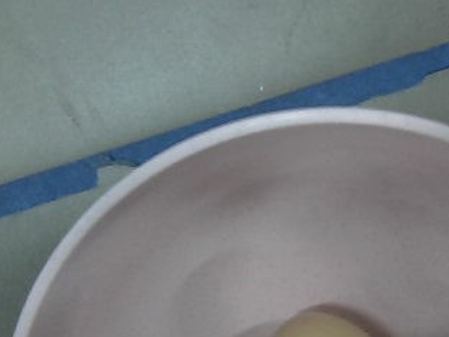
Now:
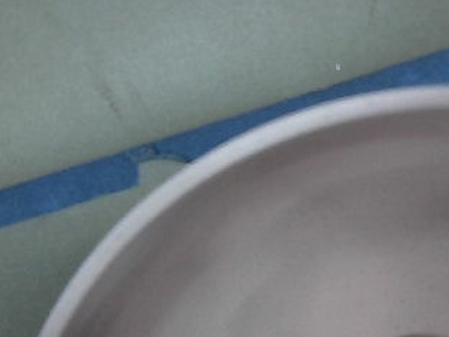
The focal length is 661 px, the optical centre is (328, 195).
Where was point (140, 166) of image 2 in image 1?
[99, 170]
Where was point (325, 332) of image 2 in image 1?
[254, 303]
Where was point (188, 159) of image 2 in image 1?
[137, 164]
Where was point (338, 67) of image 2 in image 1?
[261, 89]
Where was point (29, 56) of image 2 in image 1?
[2, 80]
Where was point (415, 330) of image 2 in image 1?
[327, 300]
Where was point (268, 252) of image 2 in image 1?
[205, 238]
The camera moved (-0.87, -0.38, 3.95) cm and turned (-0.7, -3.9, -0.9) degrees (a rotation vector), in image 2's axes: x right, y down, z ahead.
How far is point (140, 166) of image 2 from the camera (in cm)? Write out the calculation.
Match in image 1: (99, 170)
Lens distortion: small
Corrected for the turn = (99, 170) rotated by (0.7, 3.9, 0.9) degrees = (149, 159)
Parallax in x = 149 - 140 = 9 px, too small to triangulate
Depth: about 17.4 cm
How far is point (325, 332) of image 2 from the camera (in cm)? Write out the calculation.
Match in image 1: (254, 303)
Lens distortion: small
Corrected for the turn = (254, 303) rotated by (0.7, 3.9, 0.9) degrees = (298, 293)
Parallax in y = 293 - 332 = -39 px
Pixels from centre = 293 - 195 = 98 px
Depth = (focal length * move down - pixels from centre * move ahead) / parallax = (661 * (-0.38) - 98 * 3.95) / (-39) = (-251.18 - 387.1) / (-39) = -638.28 / (-39) = 16.4 cm
